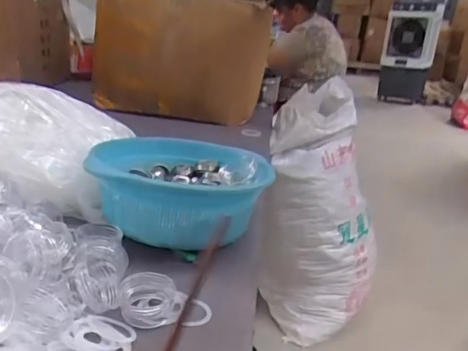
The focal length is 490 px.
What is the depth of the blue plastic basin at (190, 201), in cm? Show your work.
Edges: (84, 160), (271, 184)
Physical span ≈ 30.7 cm
Apparent span = √((271 - 84)² + (184 - 160)²) = 189 px
Distance from the camera = focal length × physical span / apparent span = 490 × 30.7 / 189 = 79.6 cm
